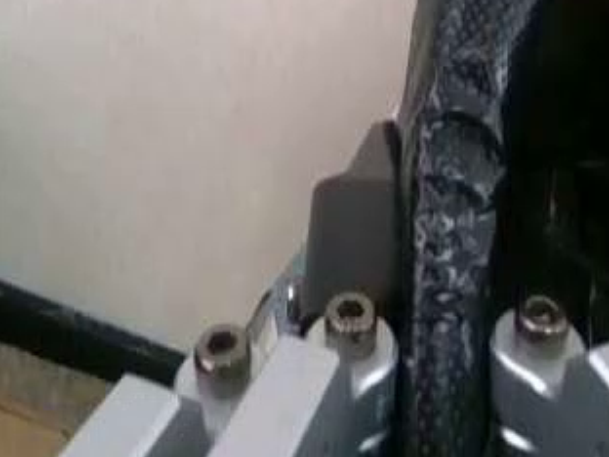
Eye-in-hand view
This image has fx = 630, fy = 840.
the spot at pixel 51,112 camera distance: 0.46 meters
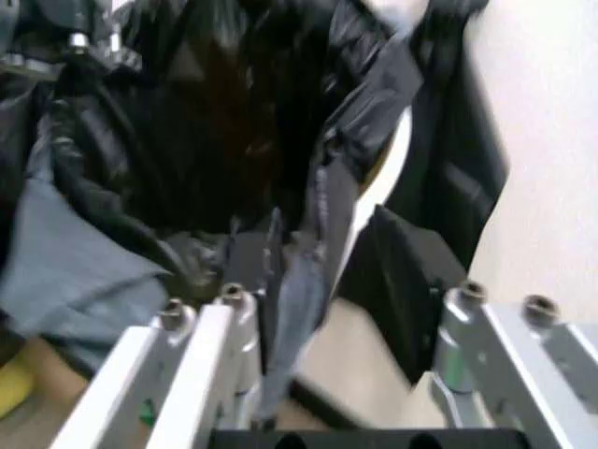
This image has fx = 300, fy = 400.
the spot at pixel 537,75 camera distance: 0.39 meters
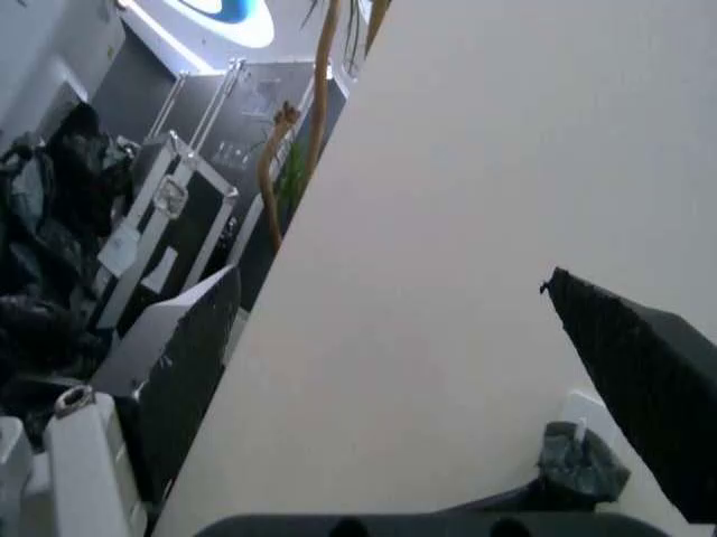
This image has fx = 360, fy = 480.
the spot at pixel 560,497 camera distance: 0.35 meters
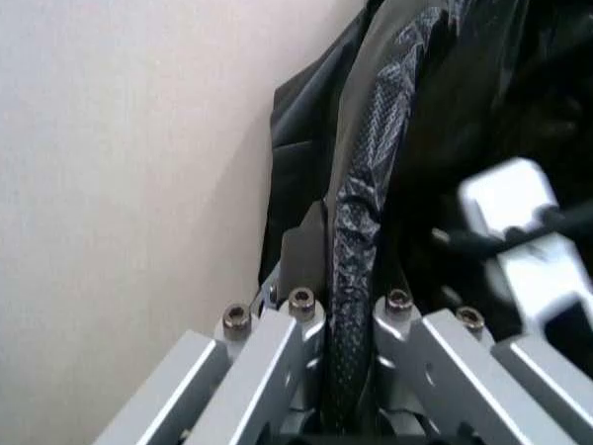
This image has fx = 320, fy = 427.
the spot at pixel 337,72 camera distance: 0.34 meters
